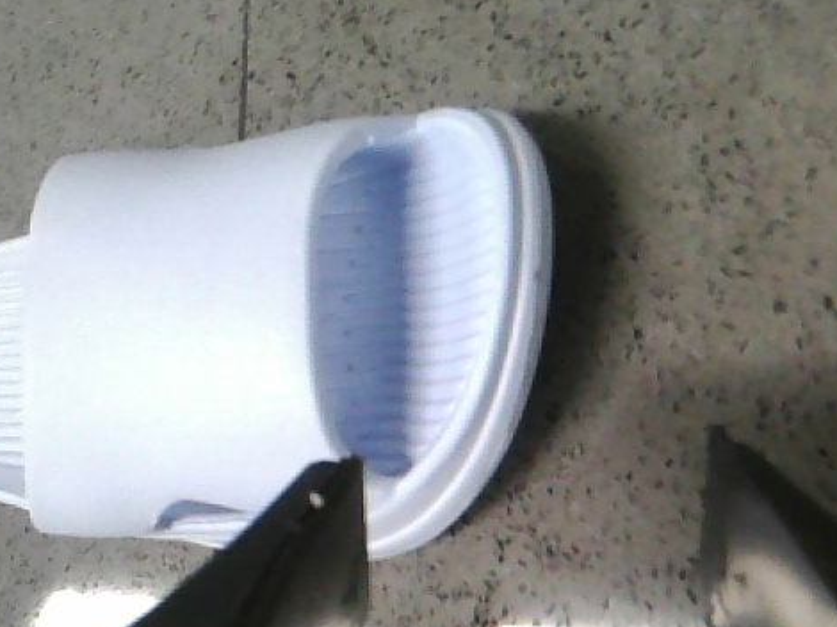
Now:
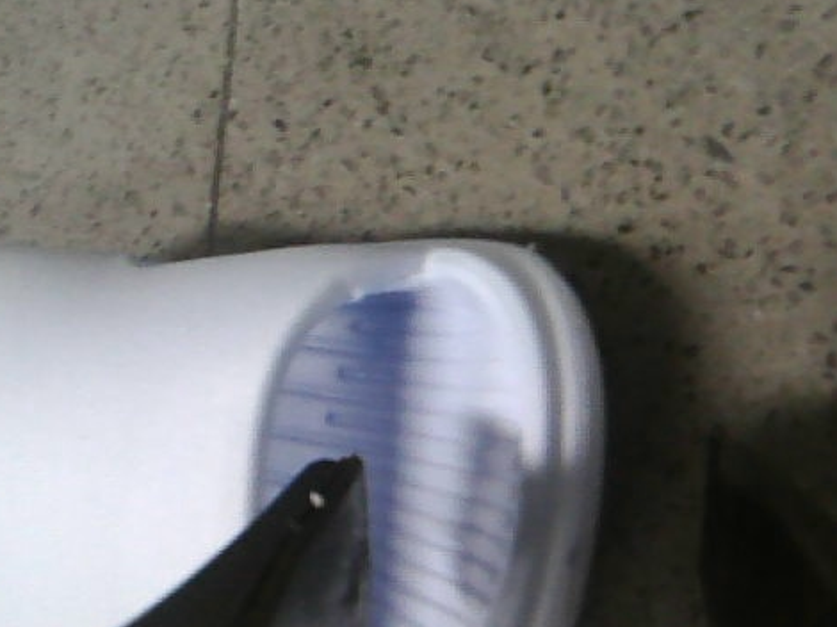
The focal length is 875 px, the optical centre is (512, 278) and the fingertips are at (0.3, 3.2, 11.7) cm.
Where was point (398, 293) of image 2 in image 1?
[398, 144]
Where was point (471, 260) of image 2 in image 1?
[451, 111]
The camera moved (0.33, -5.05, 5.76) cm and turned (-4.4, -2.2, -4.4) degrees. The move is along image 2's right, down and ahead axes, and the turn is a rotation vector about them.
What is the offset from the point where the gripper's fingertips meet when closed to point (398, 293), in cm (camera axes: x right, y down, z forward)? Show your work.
In image 1: (398, 144)
Lens distortion: small
Corrected for the turn = (398, 144) rotated by (4.4, 2.2, 4.4) degrees = (444, 68)
Parallax in y = 68 - 293 = -225 px
Pixels from centre = 68 - 278 = -210 px
Depth = (focal length * move down - pixels from centre * move ahead) / parallax = (875 * (-5.05) - (-210) * 5.76) / (-225) = (-4418.75 - (-1209.6)) / (-225) = -3209.15 / (-225) = 14.3 cm
Right of the camera = (x - centre x) * depth / focal length = (398 - 512) * 14.3 / 875 = -1.9 cm
Down from the camera = (y - centre y) * depth / focal length = (293 - 278) * 14.3 / 875 = 0.2 cm
From the fingertips = (right, down, depth) - fingertips = (-1.9, 0.2, 14.3) - (0.3, 3.2, 11.7) = (-2.2, -3.0, 2.6) cm
Between the fingers? no
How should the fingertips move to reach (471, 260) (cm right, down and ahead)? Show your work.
In image 1: (451, 111)
Lens distortion: small
Corrected for the turn = (451, 111) rotated by (4.4, 2.2, 4.4) degrees = (500, 38)
Parallax in y = 38 - 260 = -222 px
Pixels from centre = 38 - 278 = -240 px
Depth = (focal length * move down - pixels from centre * move ahead) / parallax = (875 * (-5.05) - (-240) * 5.76) / (-222) = (-4418.75 - (-1382.4)) / (-222) = -3036.35 / (-222) = 13.7 cm
Right of the camera = (x - centre x) * depth / focal length = (471 - 512) * 13.7 / 875 = -0.6 cm
Down from the camera = (y - centre y) * depth / focal length = (260 - 278) * 13.7 / 875 = -0.3 cm
From the fingertips = (right, down, depth) - fingertips = (-0.6, -0.3, 13.7) - (0.3, 3.2, 11.7) = (-0.9, -3.5, 2.0) cm
Between the fingers? no
